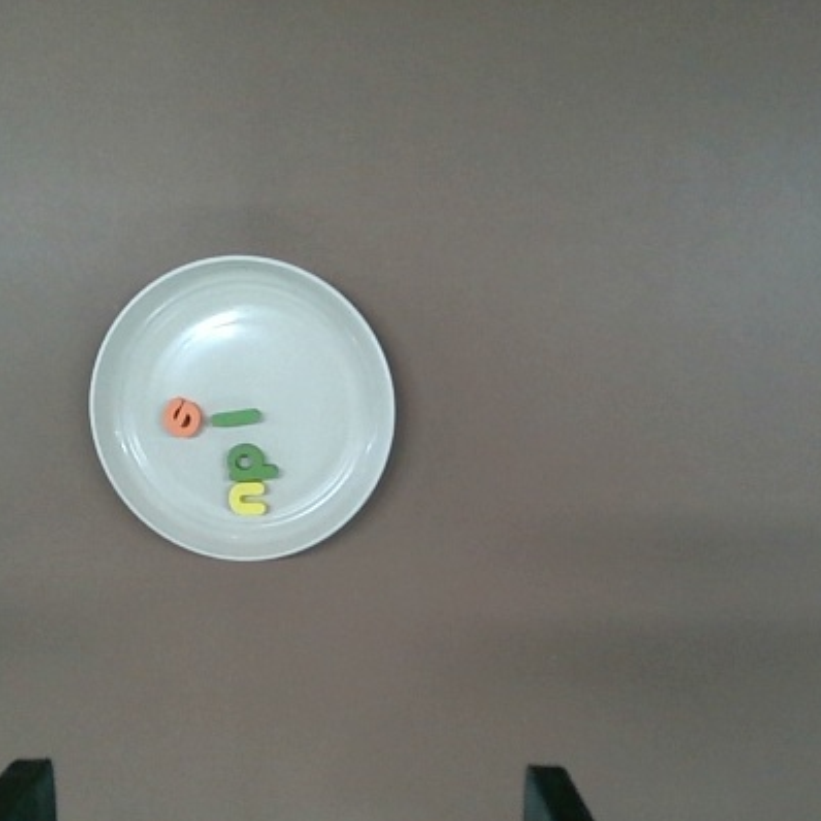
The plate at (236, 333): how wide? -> 7.8 inches
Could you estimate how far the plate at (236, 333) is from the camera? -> 20.8 inches
